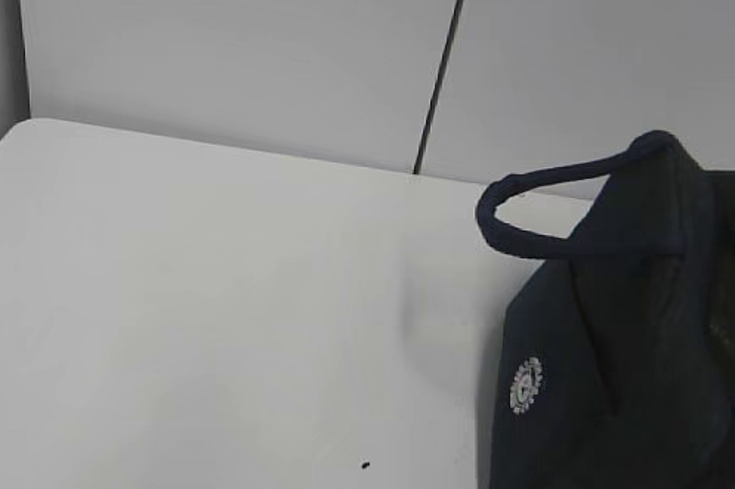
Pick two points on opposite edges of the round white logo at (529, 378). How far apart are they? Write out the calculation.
True size ≈ 3.2 cm
Endpoints: (513, 411), (539, 359)
Size in pixels = √((539 − 513)² + (411 − 359)²) = 58 px
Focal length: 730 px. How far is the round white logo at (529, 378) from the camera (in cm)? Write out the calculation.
Distance = focal length × true size / size in pixels = 730 × 3.2 / 58 = 40.3 cm
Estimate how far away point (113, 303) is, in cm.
45.9
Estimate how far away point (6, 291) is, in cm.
45.8
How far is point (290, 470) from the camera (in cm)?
39.2
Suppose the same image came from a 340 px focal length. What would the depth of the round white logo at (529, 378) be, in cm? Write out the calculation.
Distance = focal length × true size / size in pixels = 340 × 3.2 / 58 = 18.8 cm
